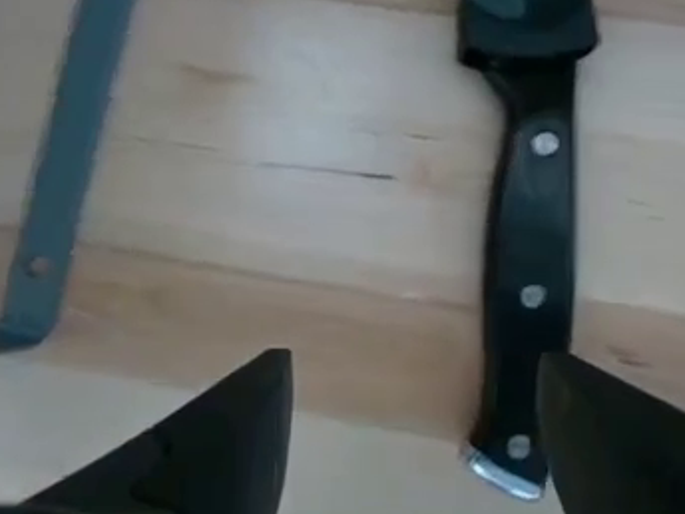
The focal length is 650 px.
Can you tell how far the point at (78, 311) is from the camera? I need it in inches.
7.3in

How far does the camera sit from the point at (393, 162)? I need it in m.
0.177m

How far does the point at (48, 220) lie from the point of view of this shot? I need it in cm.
18.7cm

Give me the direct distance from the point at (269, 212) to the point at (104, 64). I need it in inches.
2.5in

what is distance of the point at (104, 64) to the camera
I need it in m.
0.186m

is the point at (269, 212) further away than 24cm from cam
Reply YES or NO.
NO

